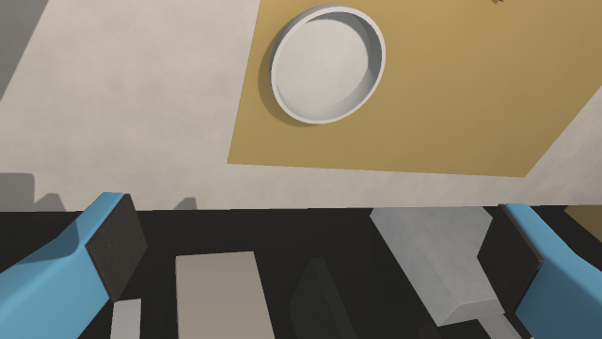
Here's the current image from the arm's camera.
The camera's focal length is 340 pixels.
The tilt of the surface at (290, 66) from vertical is 90°.
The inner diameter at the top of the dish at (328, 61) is 10.3 cm.
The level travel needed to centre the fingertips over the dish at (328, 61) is 10.7 cm.
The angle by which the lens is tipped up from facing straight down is 44°.
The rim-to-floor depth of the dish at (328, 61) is 1.9 cm.
